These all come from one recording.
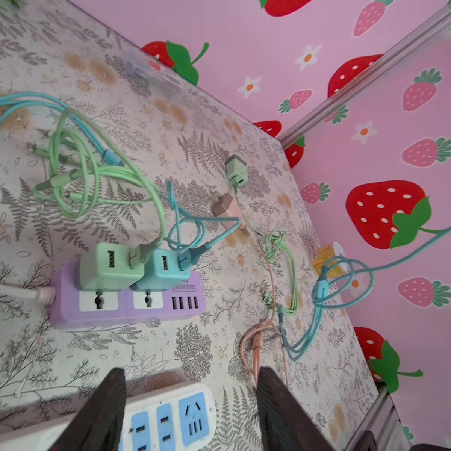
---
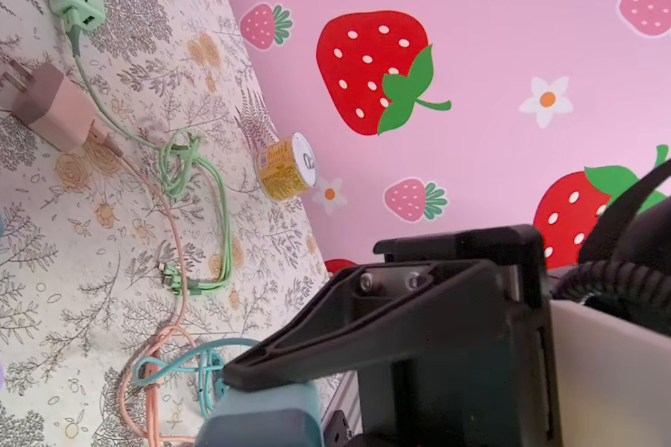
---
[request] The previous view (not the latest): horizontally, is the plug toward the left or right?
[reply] left
